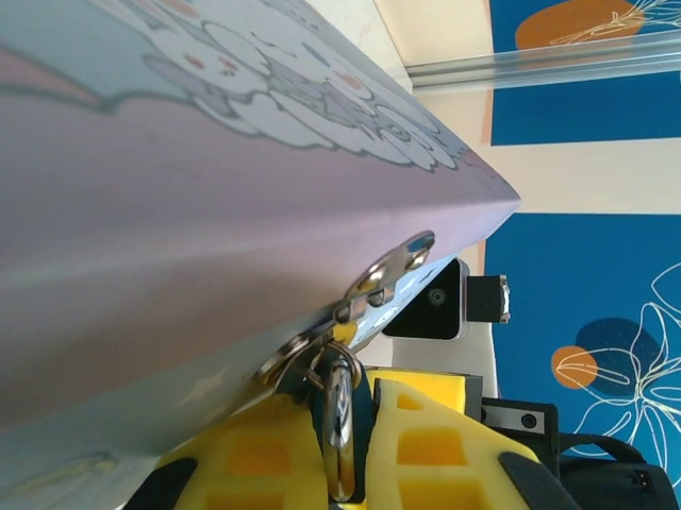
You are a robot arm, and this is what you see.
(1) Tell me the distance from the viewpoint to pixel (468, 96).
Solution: 70.5cm
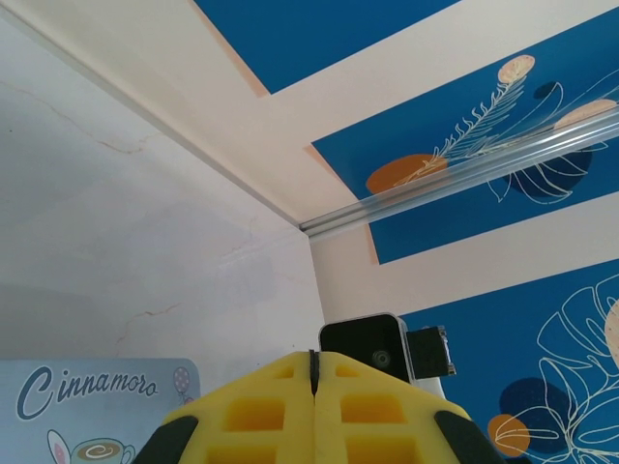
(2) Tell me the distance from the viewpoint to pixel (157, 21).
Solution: 38.2cm
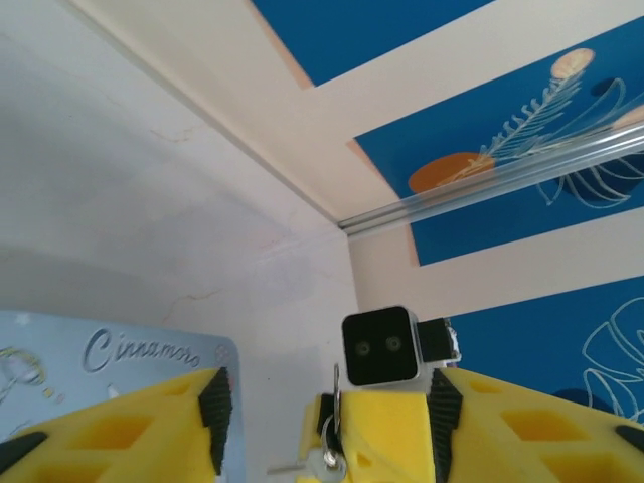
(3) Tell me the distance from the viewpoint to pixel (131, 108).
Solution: 38.1cm
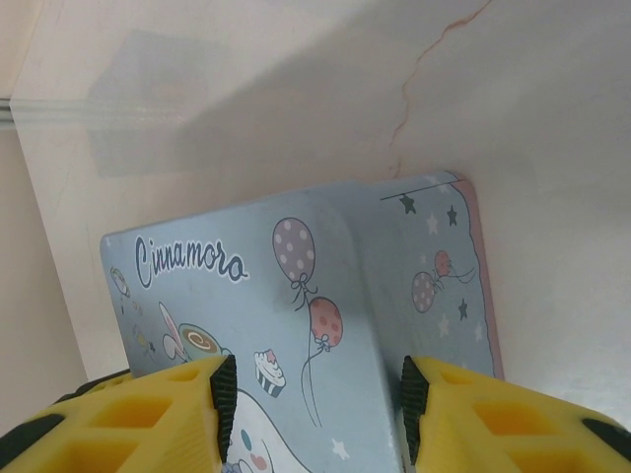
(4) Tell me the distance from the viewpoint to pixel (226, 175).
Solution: 24.1cm
